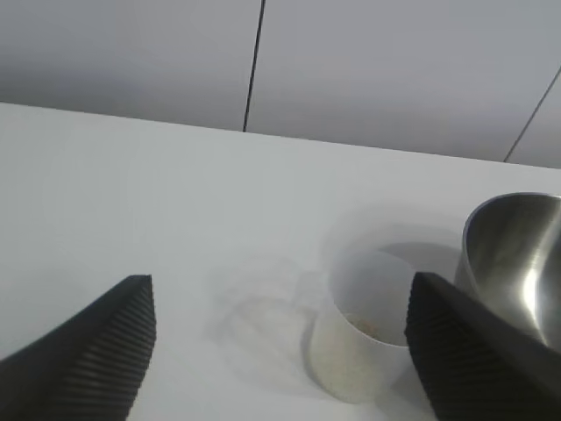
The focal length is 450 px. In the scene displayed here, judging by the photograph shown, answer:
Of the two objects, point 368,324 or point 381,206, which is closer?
point 368,324

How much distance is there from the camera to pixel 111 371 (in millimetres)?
96

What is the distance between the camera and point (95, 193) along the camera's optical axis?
1.363 ft

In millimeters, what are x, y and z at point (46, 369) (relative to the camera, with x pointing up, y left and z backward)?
(-28, 39, -75)

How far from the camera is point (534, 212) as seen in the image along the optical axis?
1.222 ft

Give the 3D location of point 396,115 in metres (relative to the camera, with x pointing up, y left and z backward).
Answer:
(0.114, -0.151, -0.622)

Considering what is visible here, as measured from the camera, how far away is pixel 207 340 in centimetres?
32.0

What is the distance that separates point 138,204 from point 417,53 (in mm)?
381

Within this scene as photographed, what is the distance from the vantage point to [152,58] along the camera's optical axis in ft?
1.80

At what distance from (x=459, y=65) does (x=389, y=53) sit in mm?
94

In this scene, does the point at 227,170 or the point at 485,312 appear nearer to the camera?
the point at 485,312

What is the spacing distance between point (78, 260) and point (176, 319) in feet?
0.31

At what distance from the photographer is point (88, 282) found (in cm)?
34.0

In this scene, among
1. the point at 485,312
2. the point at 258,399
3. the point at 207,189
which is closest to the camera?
the point at 485,312

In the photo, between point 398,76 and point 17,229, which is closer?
point 17,229

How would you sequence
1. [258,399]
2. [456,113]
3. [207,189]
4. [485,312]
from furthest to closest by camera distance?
[456,113]
[207,189]
[258,399]
[485,312]

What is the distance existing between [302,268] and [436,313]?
286 millimetres

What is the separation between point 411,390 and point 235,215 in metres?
0.21

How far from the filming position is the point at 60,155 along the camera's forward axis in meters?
0.45

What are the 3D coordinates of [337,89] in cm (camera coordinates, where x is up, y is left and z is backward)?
(14.3, -6.7, -59.1)

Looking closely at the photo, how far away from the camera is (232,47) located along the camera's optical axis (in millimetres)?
546

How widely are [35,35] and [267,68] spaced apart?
0.885 ft

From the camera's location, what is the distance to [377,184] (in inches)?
19.91
